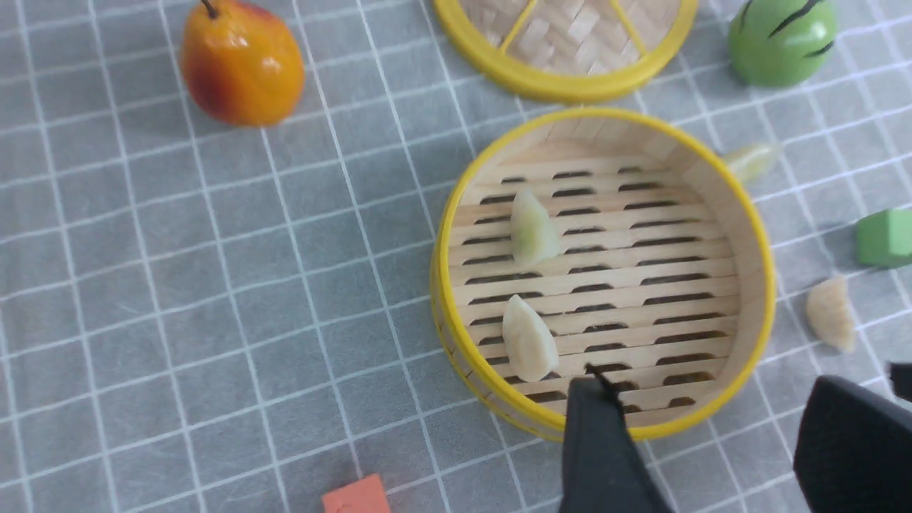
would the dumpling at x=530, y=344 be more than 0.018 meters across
yes
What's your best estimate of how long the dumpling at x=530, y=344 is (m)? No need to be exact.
about 0.06 meters
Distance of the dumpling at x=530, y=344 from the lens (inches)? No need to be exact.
about 16 inches
